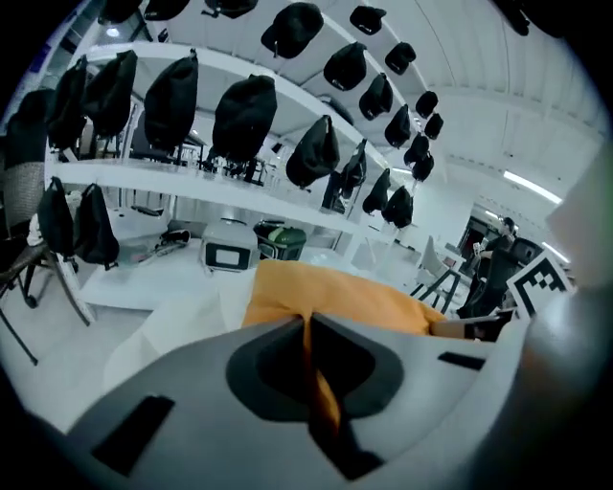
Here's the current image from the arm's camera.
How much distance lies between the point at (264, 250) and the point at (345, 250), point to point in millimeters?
I'd say 996 millimetres.
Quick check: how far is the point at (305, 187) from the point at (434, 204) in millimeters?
Straight line: 4815 millimetres.
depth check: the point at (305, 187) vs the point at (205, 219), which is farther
The point at (205, 219) is the farther one.
